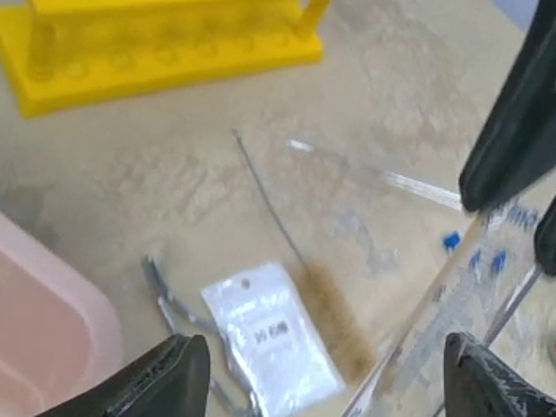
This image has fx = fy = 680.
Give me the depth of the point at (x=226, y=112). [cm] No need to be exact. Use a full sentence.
From the lens, the point at (x=226, y=112) is about 50 centimeters away.

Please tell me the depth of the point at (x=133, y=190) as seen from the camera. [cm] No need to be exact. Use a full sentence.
The point at (x=133, y=190) appears at a camera distance of 45 centimeters.

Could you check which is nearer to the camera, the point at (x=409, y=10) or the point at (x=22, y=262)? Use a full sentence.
When the point at (x=409, y=10) and the point at (x=22, y=262) are compared by distance to the camera, the closer is the point at (x=22, y=262).

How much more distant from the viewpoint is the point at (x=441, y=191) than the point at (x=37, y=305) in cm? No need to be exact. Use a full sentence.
With the point at (x=37, y=305) set to zero depth, the point at (x=441, y=191) sits at 28 centimeters.

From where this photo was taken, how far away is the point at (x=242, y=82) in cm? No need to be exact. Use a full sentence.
The point at (x=242, y=82) lies at roughly 52 centimeters from the camera.

